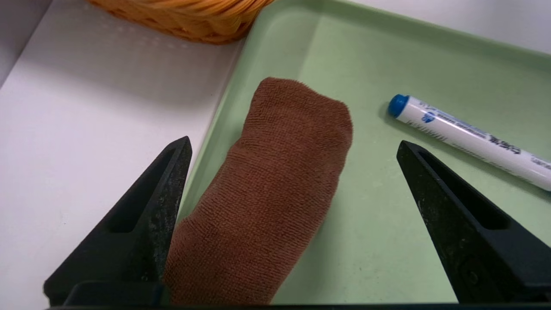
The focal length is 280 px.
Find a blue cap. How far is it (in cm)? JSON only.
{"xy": [398, 101], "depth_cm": 17.7}
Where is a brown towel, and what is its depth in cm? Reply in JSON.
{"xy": [243, 236], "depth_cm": 11.5}
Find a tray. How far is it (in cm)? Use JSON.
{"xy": [366, 54], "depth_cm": 20.2}
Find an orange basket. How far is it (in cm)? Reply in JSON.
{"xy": [203, 26], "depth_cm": 17.5}
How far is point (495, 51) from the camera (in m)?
0.19
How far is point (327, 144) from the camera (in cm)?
13.1
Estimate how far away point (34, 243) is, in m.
0.19
